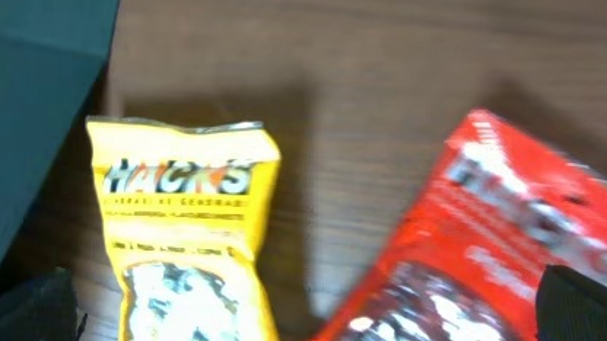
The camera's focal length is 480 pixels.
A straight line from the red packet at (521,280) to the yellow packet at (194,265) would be 15.0 cm long.
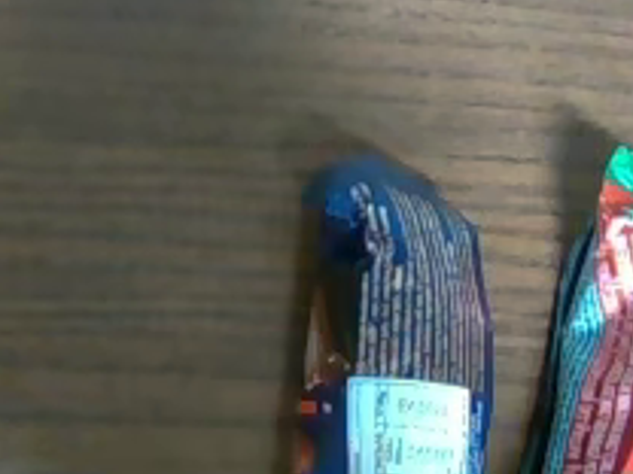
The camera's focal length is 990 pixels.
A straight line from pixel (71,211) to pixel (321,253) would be 5.0 cm long.
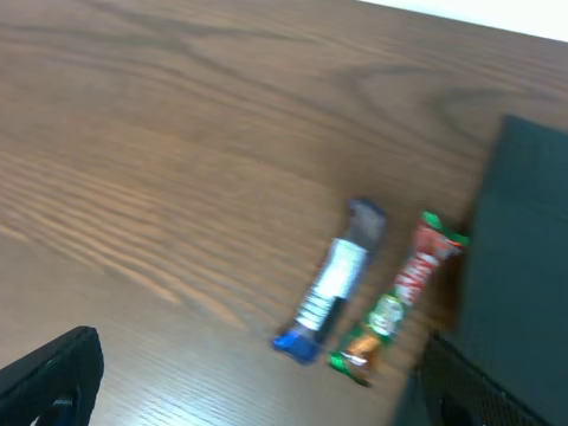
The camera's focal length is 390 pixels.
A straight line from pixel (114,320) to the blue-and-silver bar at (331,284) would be 18.6 cm long.
